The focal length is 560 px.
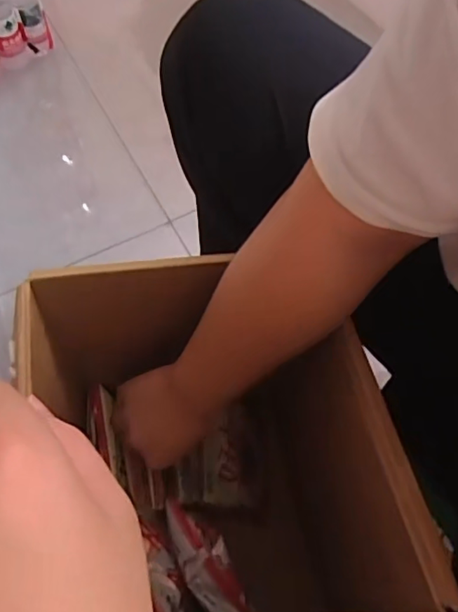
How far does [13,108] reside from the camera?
1038 millimetres

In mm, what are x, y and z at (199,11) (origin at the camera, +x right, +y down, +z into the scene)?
(-25, -249, 439)

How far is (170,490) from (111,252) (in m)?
0.41

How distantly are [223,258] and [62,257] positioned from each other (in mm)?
463

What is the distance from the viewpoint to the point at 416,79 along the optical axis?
26.1cm

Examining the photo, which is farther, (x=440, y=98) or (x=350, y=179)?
(x=350, y=179)

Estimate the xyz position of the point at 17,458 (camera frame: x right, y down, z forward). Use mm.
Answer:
(-61, 42, 160)

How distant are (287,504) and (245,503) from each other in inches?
1.79

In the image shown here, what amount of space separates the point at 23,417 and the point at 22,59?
1034mm

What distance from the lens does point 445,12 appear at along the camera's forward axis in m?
0.24

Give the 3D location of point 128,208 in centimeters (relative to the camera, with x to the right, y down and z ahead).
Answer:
(-16.9, -16.5, 89.1)

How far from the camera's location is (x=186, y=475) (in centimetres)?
61.2

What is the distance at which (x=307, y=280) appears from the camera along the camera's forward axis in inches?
15.45

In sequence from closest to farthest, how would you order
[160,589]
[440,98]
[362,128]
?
1. [440,98]
2. [362,128]
3. [160,589]

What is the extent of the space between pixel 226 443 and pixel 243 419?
1.32 inches

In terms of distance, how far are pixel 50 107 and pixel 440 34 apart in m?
1.02

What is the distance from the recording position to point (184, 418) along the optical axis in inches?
20.27

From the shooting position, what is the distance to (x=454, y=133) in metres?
0.26

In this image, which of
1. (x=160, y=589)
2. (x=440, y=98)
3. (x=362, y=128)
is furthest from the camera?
(x=160, y=589)

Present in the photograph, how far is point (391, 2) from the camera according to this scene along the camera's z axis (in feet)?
3.82

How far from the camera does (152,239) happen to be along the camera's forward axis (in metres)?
0.91

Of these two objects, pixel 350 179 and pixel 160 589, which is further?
pixel 160 589
